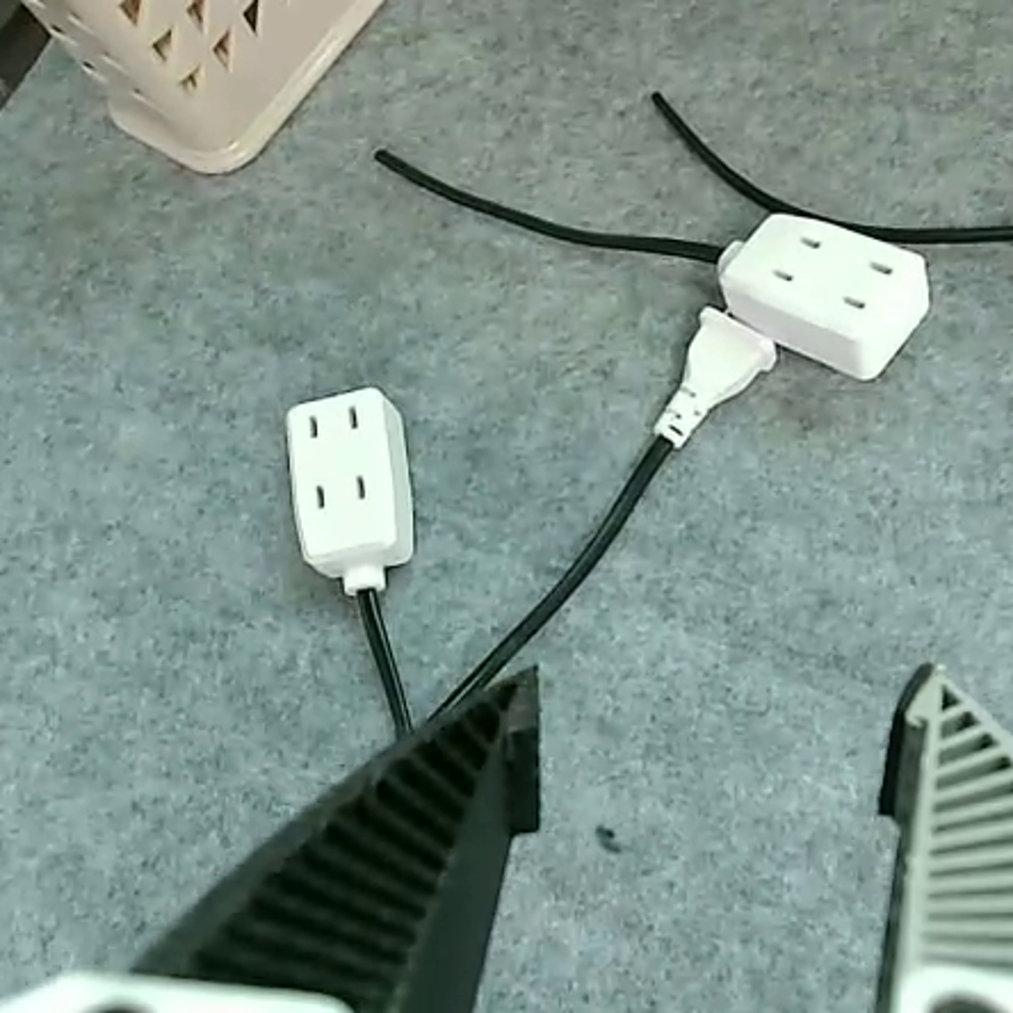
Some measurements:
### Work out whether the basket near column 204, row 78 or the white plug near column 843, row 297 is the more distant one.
the basket

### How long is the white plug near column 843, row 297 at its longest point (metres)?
0.052 meters

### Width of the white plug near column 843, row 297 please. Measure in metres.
0.034 meters

